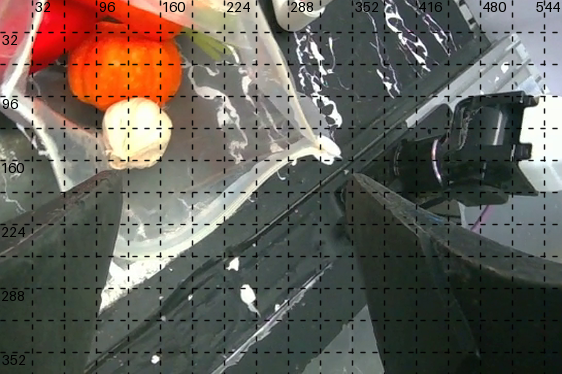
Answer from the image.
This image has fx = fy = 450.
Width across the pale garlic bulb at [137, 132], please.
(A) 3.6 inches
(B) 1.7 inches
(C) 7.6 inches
(B) 1.7 inches
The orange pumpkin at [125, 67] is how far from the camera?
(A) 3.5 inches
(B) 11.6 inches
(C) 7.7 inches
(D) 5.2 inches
(B) 11.6 inches
